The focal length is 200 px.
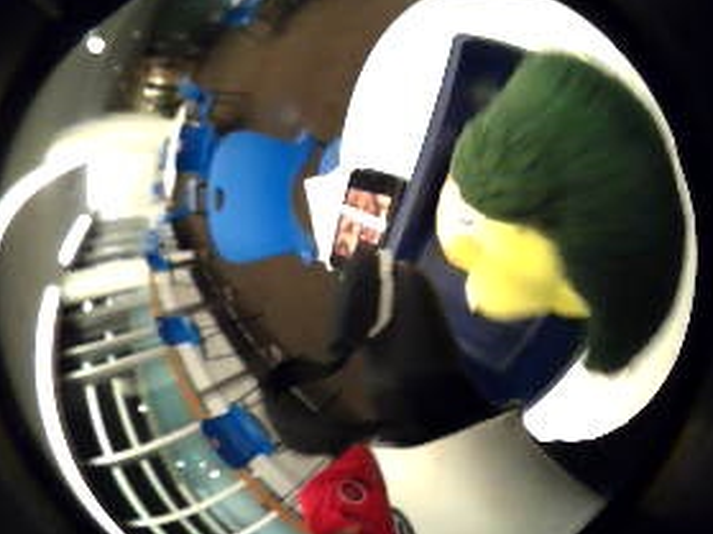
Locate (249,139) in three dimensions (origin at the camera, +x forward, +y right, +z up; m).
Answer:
(0.504, -0.342, 0.424)

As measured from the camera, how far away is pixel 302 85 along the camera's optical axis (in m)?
1.086

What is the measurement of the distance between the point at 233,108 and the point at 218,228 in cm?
199.6

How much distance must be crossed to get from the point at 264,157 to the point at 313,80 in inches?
45.22

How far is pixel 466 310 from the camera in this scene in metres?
0.266

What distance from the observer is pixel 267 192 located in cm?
54.8

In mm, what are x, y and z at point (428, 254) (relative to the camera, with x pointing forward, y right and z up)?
(279, 102, 17)

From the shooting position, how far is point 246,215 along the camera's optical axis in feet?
1.788

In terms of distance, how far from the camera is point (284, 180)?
563 millimetres

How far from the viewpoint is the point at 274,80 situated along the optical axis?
1163 mm

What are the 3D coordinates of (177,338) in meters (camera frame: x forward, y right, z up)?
(1.223, -1.488, -0.687)

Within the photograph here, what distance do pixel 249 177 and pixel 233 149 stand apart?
12.0cm

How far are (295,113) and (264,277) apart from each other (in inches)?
57.65

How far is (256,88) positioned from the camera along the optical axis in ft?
4.121

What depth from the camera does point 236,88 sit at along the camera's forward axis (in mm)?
1361

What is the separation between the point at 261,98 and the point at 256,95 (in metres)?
0.114

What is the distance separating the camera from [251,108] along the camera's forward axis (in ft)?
4.383

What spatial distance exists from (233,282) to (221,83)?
8.762 feet
